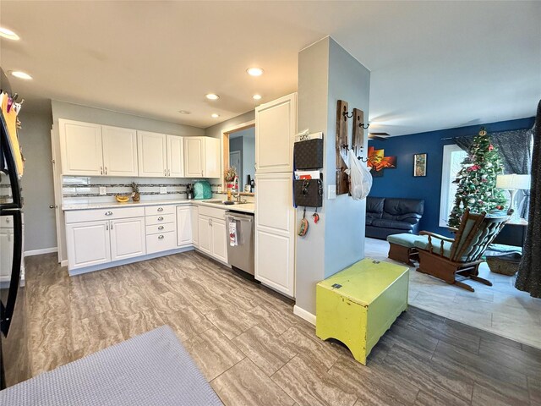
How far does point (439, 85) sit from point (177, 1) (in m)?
2.84

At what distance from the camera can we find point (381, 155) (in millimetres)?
5840

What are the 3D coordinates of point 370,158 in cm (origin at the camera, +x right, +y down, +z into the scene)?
(253, -112, 586)

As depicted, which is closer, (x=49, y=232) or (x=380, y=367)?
(x=380, y=367)

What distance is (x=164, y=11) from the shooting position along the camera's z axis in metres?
1.58

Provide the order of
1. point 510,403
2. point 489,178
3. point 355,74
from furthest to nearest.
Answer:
point 489,178, point 355,74, point 510,403

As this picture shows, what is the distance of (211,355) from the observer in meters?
1.70

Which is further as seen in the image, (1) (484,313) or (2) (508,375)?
(1) (484,313)

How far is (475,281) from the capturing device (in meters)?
2.99

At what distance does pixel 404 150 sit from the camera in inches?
215

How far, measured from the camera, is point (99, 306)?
2.35m

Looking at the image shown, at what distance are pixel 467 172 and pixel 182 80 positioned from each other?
4.79 metres

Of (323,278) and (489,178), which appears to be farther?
(489,178)

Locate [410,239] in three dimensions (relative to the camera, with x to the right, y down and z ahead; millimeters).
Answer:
(2065, 543, 3426)

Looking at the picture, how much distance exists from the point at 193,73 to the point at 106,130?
190cm

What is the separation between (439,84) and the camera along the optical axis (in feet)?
8.73

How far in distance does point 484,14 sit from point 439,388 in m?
2.47

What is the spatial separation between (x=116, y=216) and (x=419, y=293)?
4.05m

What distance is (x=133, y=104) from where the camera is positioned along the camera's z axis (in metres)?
3.35

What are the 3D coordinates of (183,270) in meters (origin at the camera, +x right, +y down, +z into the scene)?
(-1.24, 0.95, 3.29)

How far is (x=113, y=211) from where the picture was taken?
3.29 meters

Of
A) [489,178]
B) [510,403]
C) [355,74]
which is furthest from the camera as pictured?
[489,178]

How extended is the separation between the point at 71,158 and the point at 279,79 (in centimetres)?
298
